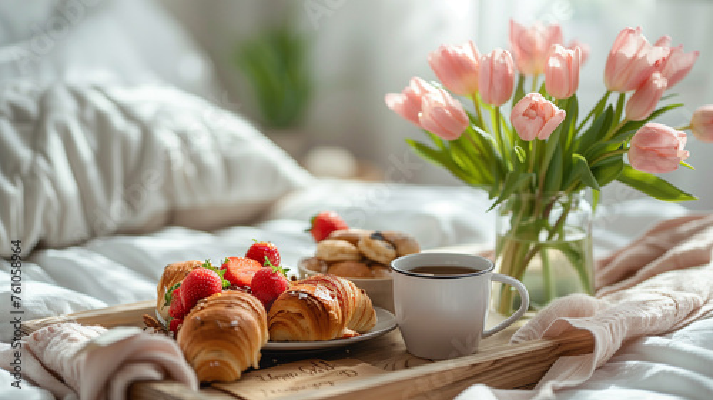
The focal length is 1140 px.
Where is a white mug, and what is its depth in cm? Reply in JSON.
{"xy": [447, 303], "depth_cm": 101.2}
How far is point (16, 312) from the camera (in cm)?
109.7
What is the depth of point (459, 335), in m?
1.022
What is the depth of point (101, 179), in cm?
149.4
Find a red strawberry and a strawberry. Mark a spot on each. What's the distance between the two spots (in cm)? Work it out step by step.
Red strawberry: at (268, 285), depth ≈ 100.4 cm
Strawberry: at (201, 285), depth ≈ 98.0 cm
Offset in the image plane ≈ 5.6 cm
Depth offset = 100.4 - 98.0 = 2.4 cm
Straight-line distance = √(offset in the image plane² + depth offset²) = √(5.6² + 2.4²) = 6.1 cm
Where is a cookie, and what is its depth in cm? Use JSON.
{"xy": [337, 250], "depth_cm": 114.8}
